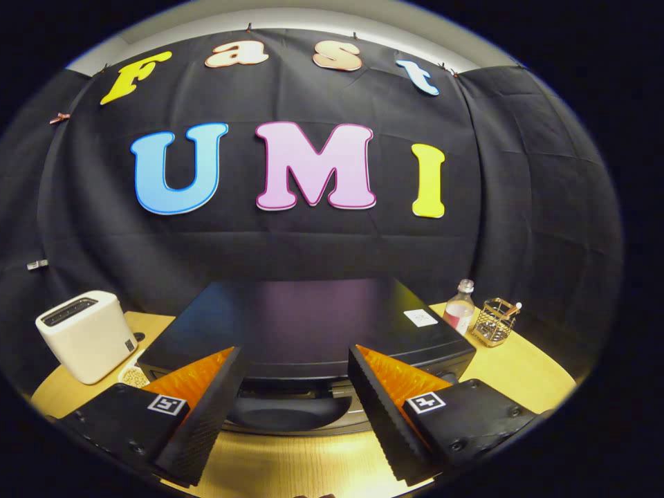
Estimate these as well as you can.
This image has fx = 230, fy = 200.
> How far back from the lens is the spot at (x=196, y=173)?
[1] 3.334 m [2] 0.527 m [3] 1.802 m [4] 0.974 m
2
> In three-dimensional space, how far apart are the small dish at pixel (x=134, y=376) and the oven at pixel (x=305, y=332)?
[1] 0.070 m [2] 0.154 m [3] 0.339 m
3
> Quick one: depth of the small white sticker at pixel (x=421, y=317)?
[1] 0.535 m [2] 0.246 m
2
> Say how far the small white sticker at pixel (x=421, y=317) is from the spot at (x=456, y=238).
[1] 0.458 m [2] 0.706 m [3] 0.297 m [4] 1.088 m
2
